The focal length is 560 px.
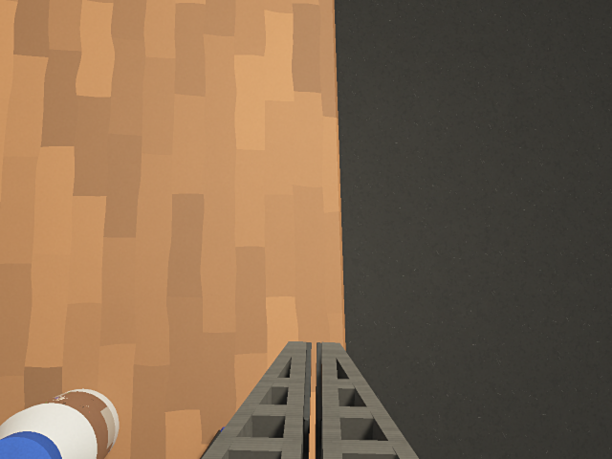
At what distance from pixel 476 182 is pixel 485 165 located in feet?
0.17

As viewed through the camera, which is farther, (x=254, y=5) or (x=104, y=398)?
(x=254, y=5)

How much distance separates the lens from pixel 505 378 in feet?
4.36

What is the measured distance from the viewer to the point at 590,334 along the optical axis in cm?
138.8

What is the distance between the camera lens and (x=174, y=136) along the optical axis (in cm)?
35.9

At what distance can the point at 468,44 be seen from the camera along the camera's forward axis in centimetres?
147.8

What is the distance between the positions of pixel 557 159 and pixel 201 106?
1.32 m

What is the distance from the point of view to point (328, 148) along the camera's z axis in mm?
376

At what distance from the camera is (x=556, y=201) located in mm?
1439

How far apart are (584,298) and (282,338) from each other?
1.28m

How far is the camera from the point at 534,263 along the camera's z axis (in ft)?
4.58

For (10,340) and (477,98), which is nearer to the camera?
(10,340)

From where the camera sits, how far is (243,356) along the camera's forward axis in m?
0.34

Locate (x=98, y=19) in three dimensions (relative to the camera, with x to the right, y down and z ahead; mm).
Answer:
(-135, -137, 364)

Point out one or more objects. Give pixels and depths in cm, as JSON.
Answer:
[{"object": "bottle", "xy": [62, 428], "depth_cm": 23.5}]

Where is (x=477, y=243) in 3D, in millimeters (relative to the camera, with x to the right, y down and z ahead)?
(424, 34, 1379)

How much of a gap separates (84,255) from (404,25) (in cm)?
130.6

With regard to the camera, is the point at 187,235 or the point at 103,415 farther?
the point at 187,235
